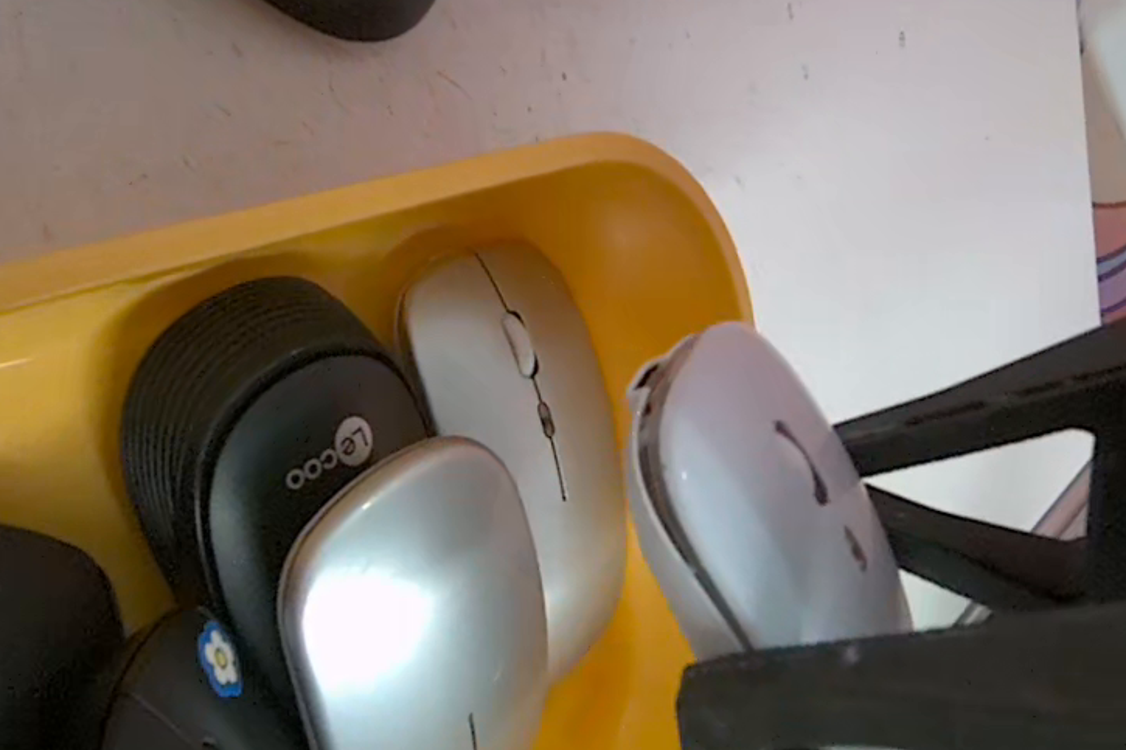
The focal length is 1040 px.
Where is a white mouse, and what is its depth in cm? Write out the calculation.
Location: (493, 331)
Endpoints: (461, 257), (609, 620)
Apparent size = √((609 - 461)² + (620 - 257)²) = 392 px
True size ≈ 9.9 cm
Depth = focal length × true size / apparent size = 1040 × 9.9 / 392 = 26.3 cm
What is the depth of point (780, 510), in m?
0.180
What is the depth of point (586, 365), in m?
0.269
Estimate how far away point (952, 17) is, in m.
0.464
